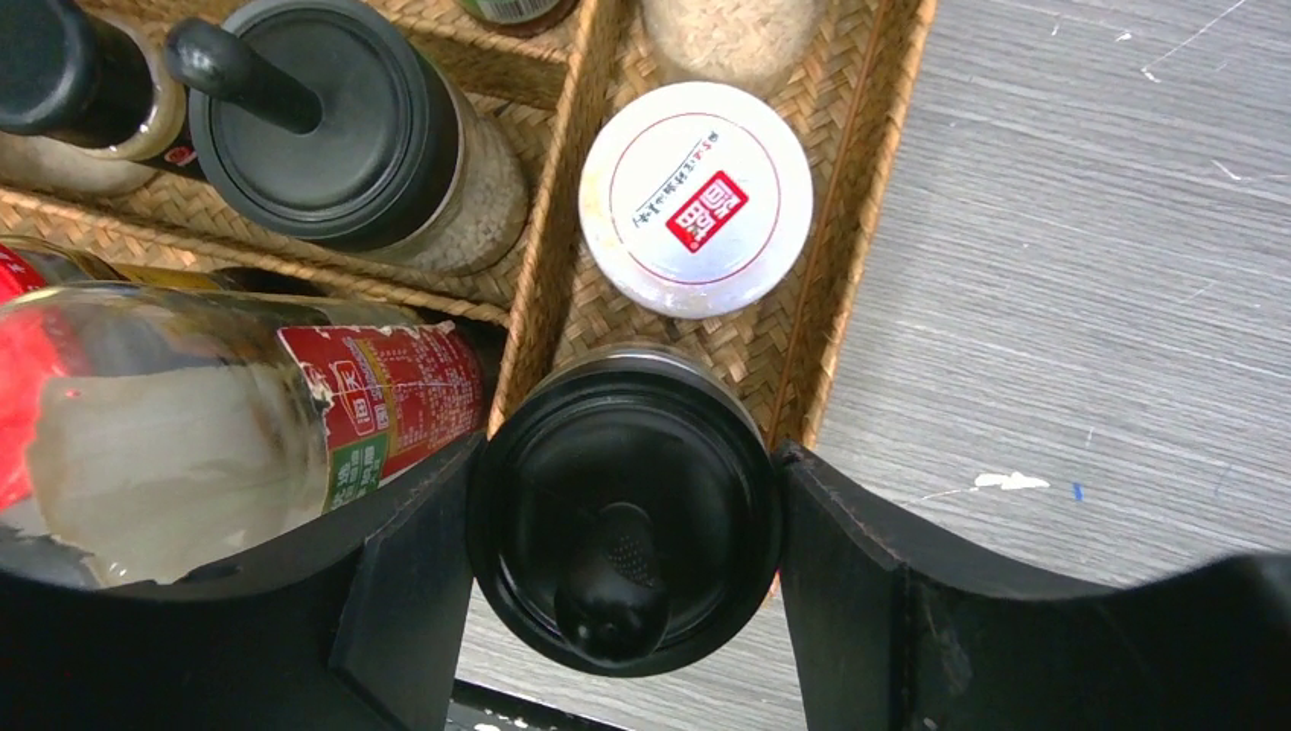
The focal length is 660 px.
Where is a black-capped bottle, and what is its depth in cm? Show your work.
Location: (626, 457)
Endpoints: (528, 645), (729, 394)
Size in the image = sqrt((729 - 528)**2 + (645 - 394)**2) = 322 px
Real size ~ 6.1 cm
Distance = focal length * real size / size in the image = 660 * 6.1 / 322 = 12.5 cm
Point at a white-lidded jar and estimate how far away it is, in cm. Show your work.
Location: (696, 200)
Endpoints: (697, 82), (697, 317)
Size in the image = 317 - 82 = 235 px
Real size ~ 6.1 cm
Distance = focal length * real size / size in the image = 660 * 6.1 / 235 = 17.1 cm
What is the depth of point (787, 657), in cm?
28.0
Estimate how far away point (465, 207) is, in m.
0.20
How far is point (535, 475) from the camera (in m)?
0.12
